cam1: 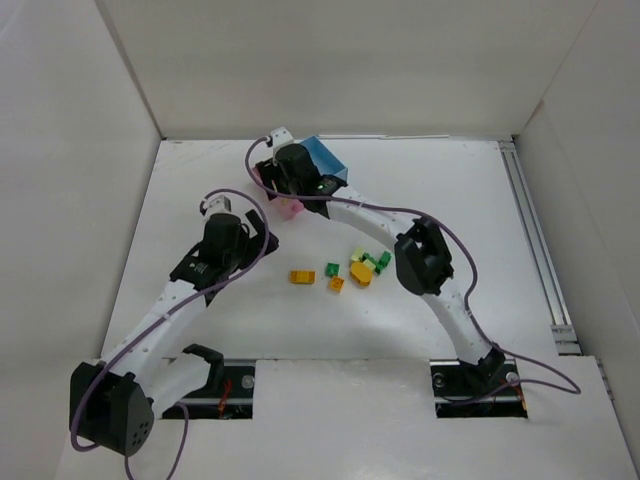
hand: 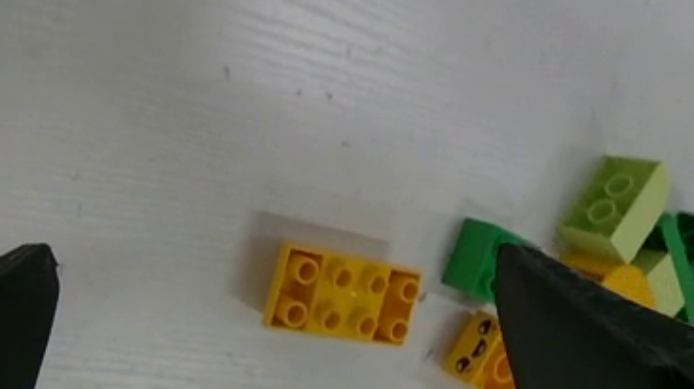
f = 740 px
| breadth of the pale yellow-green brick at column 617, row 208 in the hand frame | 3.7 cm. |
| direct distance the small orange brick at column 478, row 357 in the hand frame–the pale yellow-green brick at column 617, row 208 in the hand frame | 9.7 cm. |
